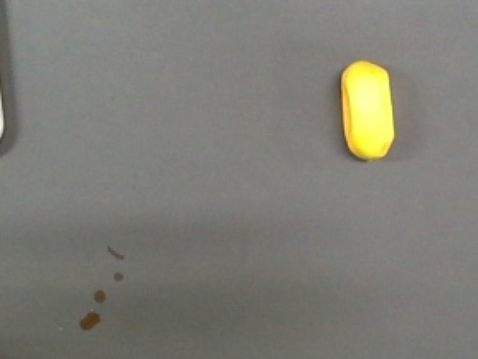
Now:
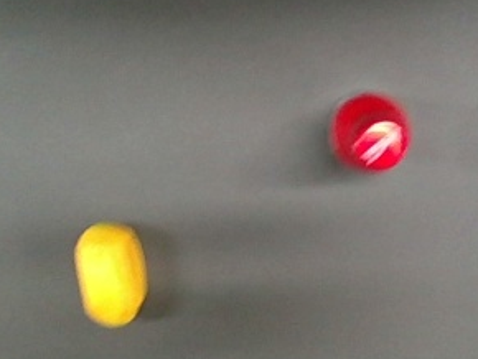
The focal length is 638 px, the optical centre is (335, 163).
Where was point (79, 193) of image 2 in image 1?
[339, 33]
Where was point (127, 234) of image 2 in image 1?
[390, 70]
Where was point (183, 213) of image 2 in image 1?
[434, 56]
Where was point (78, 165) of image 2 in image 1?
[339, 6]
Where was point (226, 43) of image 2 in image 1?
out of view
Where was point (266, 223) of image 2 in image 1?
out of view
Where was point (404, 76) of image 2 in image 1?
out of view
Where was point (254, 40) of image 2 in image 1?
out of view
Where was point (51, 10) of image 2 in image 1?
out of view
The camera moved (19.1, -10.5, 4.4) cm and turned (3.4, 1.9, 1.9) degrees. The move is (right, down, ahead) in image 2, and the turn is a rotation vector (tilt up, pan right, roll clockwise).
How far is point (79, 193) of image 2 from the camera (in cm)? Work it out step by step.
In image 1: (339, 33)
Lens distortion: small
With the camera's turn undone = (339, 33) rotated by (-3.4, -1.9, -1.9) degrees = (314, 72)
Disparity in x = 314 - 79 = 235 px
Pixels from centre = 314 - 335 = -21 px
Depth = (focal length × move right - pixels from centre × move ahead) / disparity = (638 × 19.1 - (-21) × 4.4) / 235 = (12185.8 - (-92.4)) / 235 = 12278.2 / 235 = 52.2 cm
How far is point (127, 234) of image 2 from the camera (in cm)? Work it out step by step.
In image 1: (390, 70)
Lens distortion: small
With the camera's turn undone = (390, 70) rotated by (-3.4, -1.9, -1.9) degrees = (366, 107)
Disparity in x = 366 - 127 = 239 px
Pixels from centre = 366 - 335 = 31 px
Depth = (focal length × move right - pixels from centre × move ahead) / disparity = (638 × 19.1 - 31 × 4.4) / 239 = (12185.8 - 136.4) / 239 = 12049.4 / 239 = 50.4 cm
